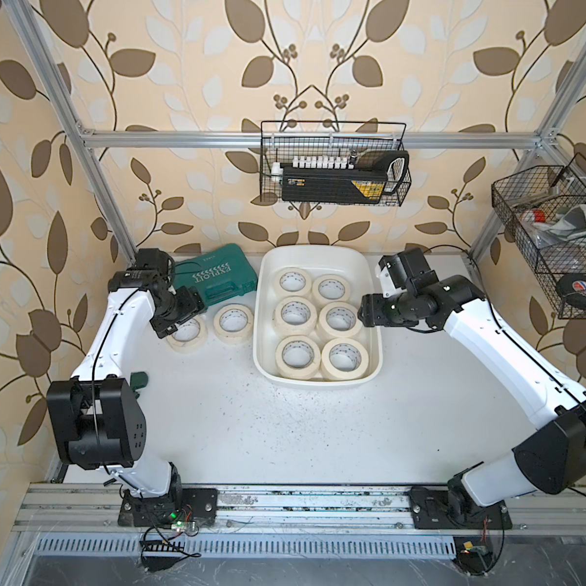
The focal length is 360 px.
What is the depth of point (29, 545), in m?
0.714
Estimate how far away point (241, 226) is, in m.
1.180
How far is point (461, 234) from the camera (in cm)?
121.0
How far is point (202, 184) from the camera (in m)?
1.059
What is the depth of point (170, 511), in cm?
68.9
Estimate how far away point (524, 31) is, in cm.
77.2
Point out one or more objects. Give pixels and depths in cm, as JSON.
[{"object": "black yellow box", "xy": [373, 175], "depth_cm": 85.2}, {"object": "white cloth", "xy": [583, 220], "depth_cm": 65.4}, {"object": "black tape roll", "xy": [583, 292], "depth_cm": 73.5}]
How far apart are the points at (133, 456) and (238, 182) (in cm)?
79.2
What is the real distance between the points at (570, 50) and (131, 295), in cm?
105.3
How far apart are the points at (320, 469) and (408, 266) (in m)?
0.501
